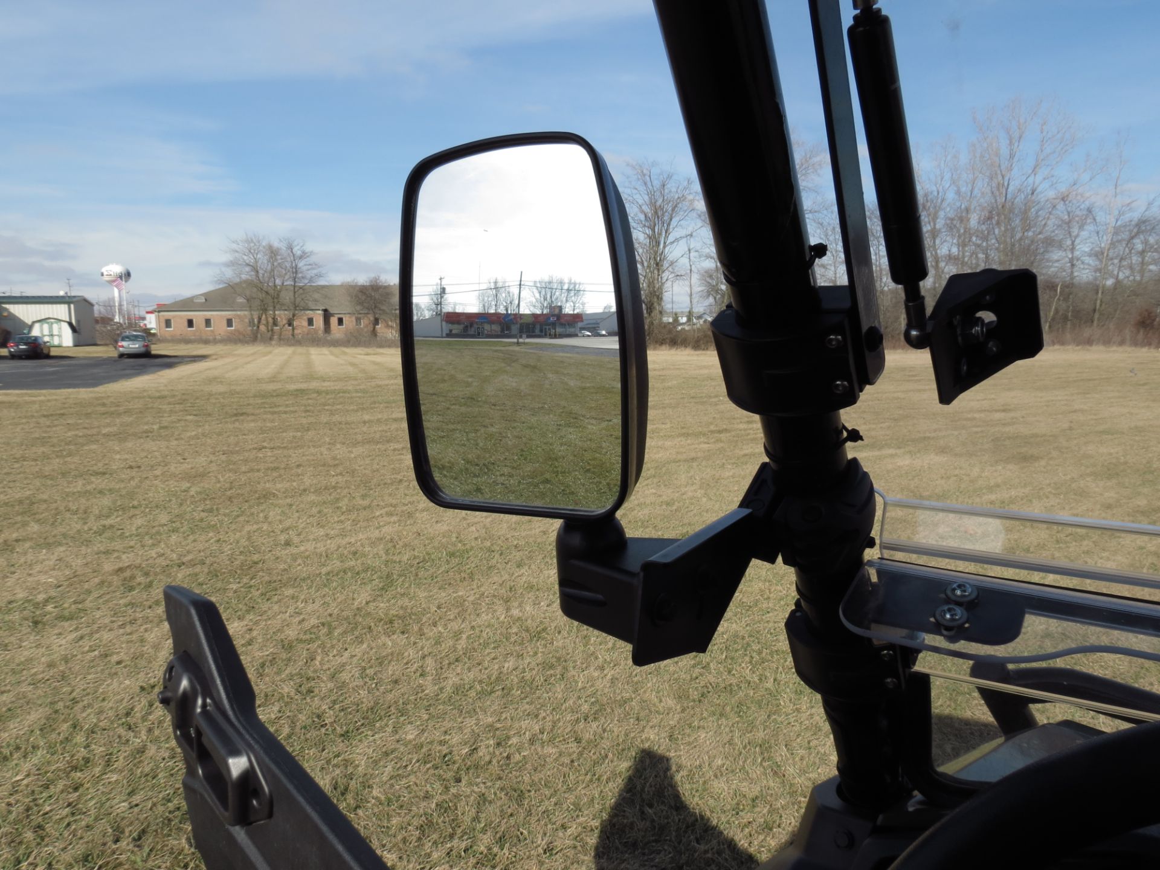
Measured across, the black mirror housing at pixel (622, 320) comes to 175 millimeters.
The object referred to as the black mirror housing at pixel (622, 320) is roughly 279 millimeters long.
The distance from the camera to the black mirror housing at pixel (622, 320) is 684 millimeters.
